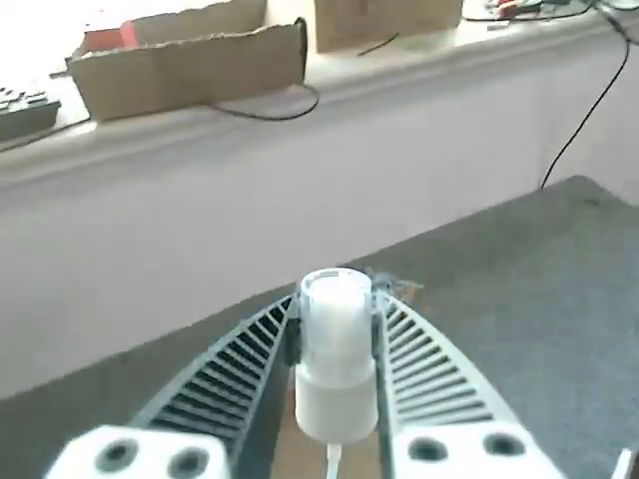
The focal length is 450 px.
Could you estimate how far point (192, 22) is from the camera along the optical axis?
434 millimetres

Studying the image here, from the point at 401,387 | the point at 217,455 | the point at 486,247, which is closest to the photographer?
the point at 217,455

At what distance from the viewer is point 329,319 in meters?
0.126

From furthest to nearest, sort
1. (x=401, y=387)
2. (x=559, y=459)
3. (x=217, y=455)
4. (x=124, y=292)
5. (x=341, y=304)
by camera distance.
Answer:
(x=124, y=292)
(x=559, y=459)
(x=341, y=304)
(x=401, y=387)
(x=217, y=455)

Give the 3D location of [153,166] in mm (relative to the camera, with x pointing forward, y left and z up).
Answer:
(439, 161, 70)

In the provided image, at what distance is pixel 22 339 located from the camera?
465mm

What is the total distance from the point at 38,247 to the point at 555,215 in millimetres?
678

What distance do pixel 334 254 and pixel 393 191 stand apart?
11.4 cm

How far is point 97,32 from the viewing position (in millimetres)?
402

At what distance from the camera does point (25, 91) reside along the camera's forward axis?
39.2 cm

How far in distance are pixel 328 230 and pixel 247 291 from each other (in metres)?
0.129

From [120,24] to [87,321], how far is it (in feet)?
0.993

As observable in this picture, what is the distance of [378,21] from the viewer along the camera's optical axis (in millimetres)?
475

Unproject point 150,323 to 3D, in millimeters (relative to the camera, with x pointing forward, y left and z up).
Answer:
(523, 195, -99)

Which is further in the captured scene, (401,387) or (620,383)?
(620,383)

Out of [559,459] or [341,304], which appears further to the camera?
[559,459]

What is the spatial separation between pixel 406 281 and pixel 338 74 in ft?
0.931

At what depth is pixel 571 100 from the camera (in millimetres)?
647

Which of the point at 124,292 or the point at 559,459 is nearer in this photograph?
the point at 559,459

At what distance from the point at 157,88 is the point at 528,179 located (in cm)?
56.5

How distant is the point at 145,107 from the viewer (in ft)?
1.219

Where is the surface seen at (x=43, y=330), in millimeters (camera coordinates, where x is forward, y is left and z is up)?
(470, 286, -96)

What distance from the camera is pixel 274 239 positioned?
0.545m
